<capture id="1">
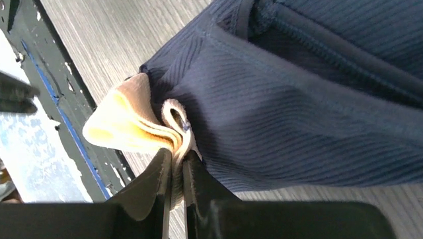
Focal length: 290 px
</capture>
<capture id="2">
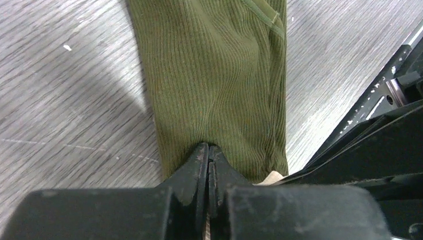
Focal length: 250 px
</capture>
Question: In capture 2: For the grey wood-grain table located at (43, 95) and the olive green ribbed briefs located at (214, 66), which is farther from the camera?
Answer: olive green ribbed briefs

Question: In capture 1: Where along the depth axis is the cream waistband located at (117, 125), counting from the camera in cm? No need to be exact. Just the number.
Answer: 14

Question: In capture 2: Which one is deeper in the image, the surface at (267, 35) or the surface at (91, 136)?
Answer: surface at (267, 35)

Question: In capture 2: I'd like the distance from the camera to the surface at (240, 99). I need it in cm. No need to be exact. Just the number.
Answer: 15

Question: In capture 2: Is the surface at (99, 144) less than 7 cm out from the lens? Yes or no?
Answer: No

